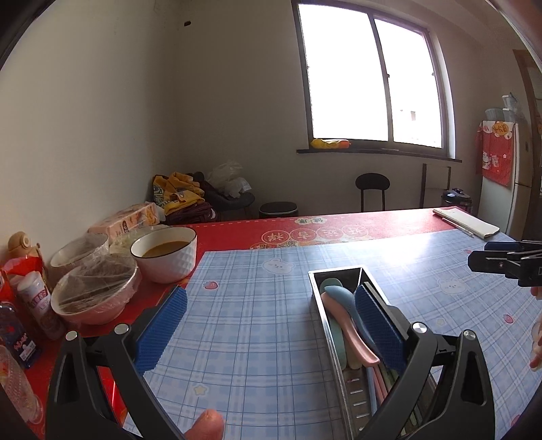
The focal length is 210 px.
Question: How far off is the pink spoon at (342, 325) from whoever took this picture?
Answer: Around 219 mm

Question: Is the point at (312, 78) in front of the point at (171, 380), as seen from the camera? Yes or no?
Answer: No

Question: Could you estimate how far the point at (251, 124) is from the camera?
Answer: Around 1210 mm

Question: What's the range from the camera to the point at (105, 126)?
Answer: Around 538 mm

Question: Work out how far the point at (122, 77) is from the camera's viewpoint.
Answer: Around 559 mm

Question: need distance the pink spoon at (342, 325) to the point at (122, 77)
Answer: Around 1107 mm

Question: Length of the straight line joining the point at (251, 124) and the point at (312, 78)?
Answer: Around 589 mm

